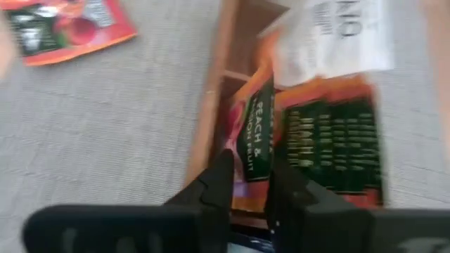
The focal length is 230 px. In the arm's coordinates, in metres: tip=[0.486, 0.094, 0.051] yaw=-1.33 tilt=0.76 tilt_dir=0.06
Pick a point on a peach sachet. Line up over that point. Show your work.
Peach sachet: pixel (254, 137)
Where the gripper would land: (246, 165)
Gap right in the image ≈ -0.002 m
Gap up in the image ≈ 0.007 m
Image right, in the arm's axes = (cos(yaw), sin(yaw)) = (cos(-1.33), sin(-1.33)) = (0.238, -0.971)
Image up, in the arm's axes = (-sin(yaw), cos(yaw)) = (0.971, 0.238)
Move = gap right × image right + gap up × image up = -0.002 × (0.238, -0.971) + 0.007 × (0.971, 0.238) = (0.006, 0.004) m
New position = tip + move = (0.486, 0.094) + (0.006, 0.004) = (0.492, 0.098) m
Length of the move = √(0.006² + 0.004²) = 0.007 m
Already lined up (within 0.02 m)? 0.007 < 0.02, so yes
